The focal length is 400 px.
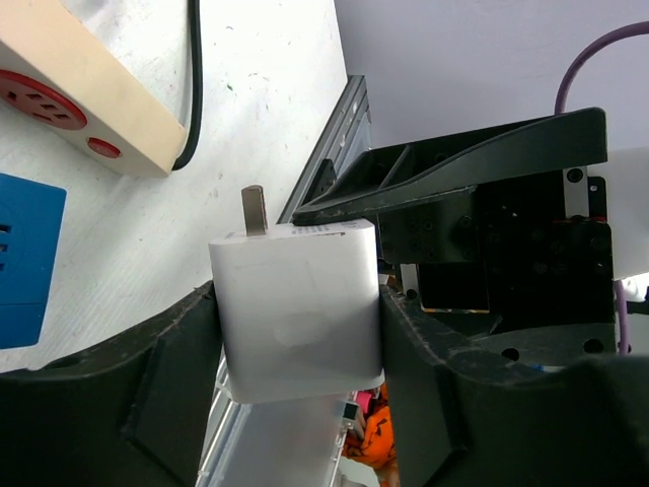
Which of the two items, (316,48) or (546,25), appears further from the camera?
(546,25)

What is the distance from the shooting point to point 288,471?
0.57 m

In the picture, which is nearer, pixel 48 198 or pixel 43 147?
pixel 48 198

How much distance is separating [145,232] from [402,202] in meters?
0.19

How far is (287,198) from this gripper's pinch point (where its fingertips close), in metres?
0.32

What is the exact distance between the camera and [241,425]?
422 mm

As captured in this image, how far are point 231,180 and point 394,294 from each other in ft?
0.83

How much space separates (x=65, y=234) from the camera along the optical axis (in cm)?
21.1

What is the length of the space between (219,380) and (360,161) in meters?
0.26

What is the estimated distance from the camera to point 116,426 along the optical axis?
0.228ft

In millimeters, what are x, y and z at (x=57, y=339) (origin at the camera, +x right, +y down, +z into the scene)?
(-141, 50, 214)

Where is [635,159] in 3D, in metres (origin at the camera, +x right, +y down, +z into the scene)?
(0.132, -0.036, 0.163)

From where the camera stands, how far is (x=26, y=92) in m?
0.16

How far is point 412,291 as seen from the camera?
219 mm

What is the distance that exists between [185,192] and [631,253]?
0.879ft

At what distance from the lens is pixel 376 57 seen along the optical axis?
0.62m

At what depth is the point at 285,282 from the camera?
0.13m

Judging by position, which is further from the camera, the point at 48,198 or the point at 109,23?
the point at 109,23

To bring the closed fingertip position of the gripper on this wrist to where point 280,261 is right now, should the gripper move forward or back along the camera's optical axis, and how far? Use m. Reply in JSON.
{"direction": "back", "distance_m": 0.025}

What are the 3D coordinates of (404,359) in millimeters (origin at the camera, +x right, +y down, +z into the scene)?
(24, 30, 108)

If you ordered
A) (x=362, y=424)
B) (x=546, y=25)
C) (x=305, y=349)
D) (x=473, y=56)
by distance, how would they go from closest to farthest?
1. (x=305, y=349)
2. (x=546, y=25)
3. (x=473, y=56)
4. (x=362, y=424)

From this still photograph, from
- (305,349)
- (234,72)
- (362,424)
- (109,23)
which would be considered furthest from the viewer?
(362,424)

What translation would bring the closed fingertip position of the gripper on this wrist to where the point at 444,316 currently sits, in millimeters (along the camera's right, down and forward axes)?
(66, 16, 40)

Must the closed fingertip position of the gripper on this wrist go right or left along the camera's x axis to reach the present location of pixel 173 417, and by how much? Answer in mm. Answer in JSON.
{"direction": "left", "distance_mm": 30}

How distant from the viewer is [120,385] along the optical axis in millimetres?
71

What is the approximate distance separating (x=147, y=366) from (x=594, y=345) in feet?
0.57
